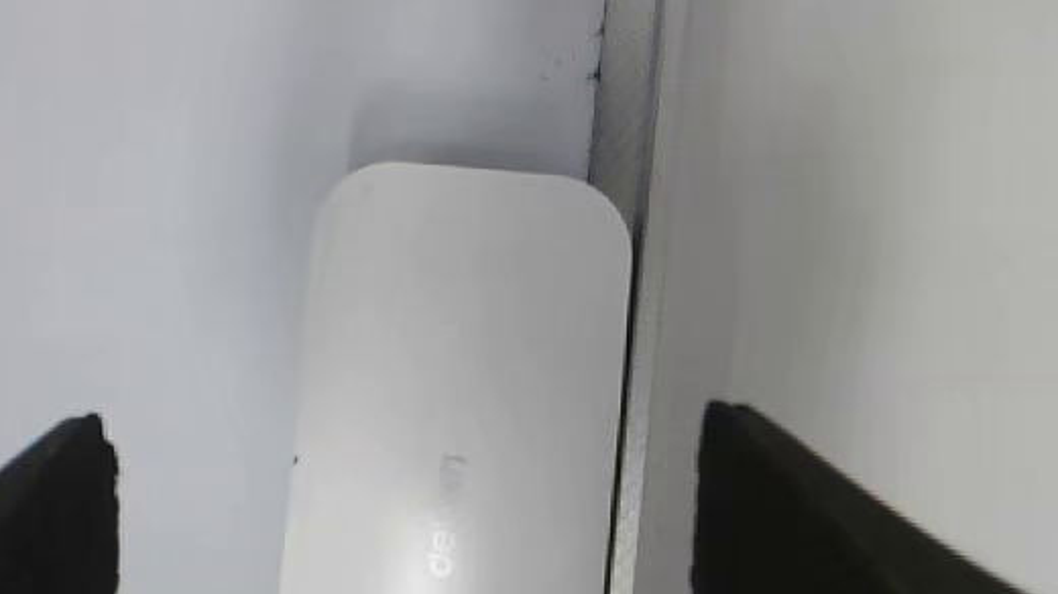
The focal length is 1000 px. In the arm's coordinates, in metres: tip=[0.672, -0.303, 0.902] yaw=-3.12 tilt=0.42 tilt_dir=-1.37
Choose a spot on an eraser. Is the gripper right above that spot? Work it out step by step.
Eraser: pixel (454, 487)
Going straight down, the gripper lands at: (427, 381)
Error right in the picture ≈ 0.006 m
Error up in the picture ≈ -0.022 m
Picture right, in the arm's axes = (cos(yaw), sin(yaw)) = (cos(-3.12), sin(-3.12)) = (-1.000, -0.022)
Picture up, in the arm's axes = (-sin(yaw), cos(yaw)) = (0.022, -1.000)
Move = error right × picture right + error up × picture up = 0.006 × (-1.000, -0.022) + (-0.022) × (0.022, -1.000) = (-0.006, 0.022) m
Goal = tip + move = (0.672, -0.303) + (-0.006, 0.022) = (0.666, -0.281) m
Distance to move = √((-0.006)² + 0.022²) = 0.023 m
Lined up (within 0.02 m)? 0.023 ≥ 0.02, so no
